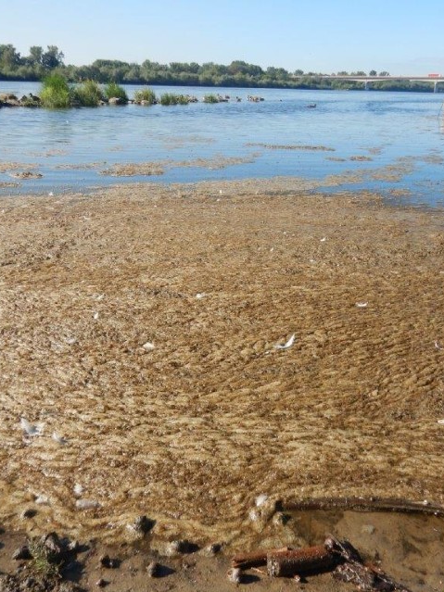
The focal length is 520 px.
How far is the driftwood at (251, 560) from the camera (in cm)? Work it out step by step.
Edges: (231, 563), (267, 557)
Actual span: about 15.8 cm
Span in the image = sqrt((267 - 231)^2 + (563 - 557)^2) = 36 px
Distance = focal length * actual span / span in the image = 520 * 15.8 / 36 = 228.2 cm
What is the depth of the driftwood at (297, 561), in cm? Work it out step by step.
Edges: (266, 567), (336, 556)
Actual span: about 30.1 cm
Span in the image = sqrt((336 - 266)^2 + (567 - 556)^2) = 71 px
Distance = focal length * actual span / span in the image = 520 * 30.1 / 71 = 220.5 cm
